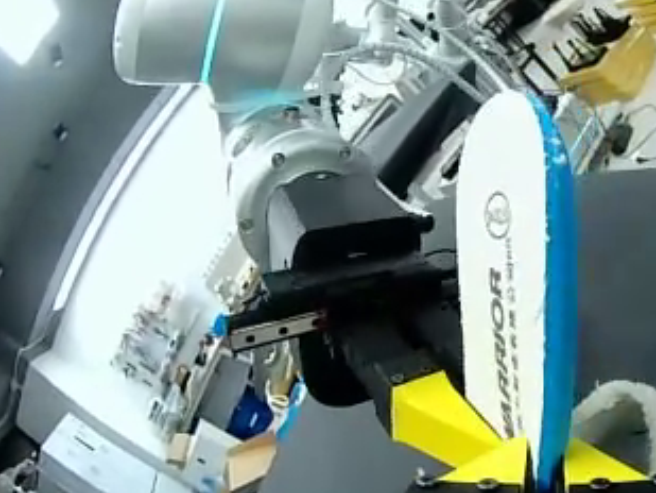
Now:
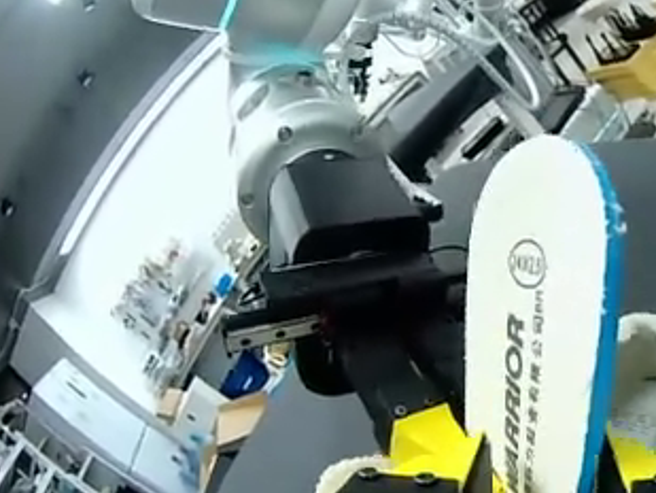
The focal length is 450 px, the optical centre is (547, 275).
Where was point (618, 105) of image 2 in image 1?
[592, 110]
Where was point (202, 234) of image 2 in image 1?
[193, 276]
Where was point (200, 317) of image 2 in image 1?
[199, 360]
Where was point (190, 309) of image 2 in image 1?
[188, 352]
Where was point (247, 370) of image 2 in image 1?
[251, 408]
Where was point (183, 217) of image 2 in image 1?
[173, 261]
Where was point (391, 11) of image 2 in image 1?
[356, 43]
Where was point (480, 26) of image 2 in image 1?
[447, 44]
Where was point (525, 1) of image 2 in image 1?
[488, 15]
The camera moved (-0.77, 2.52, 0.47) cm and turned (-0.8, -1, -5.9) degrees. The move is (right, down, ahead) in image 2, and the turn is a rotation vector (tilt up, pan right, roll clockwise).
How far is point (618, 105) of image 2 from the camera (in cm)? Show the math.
Same point in image 1: (592, 110)
Lens distortion: too large to triangulate
Depth by eye ~ 183.7 cm
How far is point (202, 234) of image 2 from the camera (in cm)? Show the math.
Same point in image 1: (193, 276)
Lens distortion: too large to triangulate
Depth by eye ~ 374.2 cm
